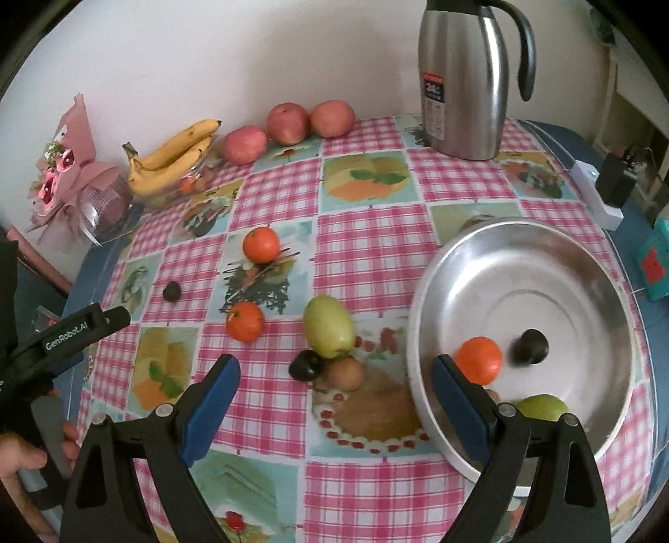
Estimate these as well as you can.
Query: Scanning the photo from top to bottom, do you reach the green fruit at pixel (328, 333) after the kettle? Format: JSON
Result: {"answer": "yes"}
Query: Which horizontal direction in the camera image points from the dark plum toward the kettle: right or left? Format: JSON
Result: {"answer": "right"}
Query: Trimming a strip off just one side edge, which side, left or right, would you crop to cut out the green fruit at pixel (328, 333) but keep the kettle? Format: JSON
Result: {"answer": "left"}
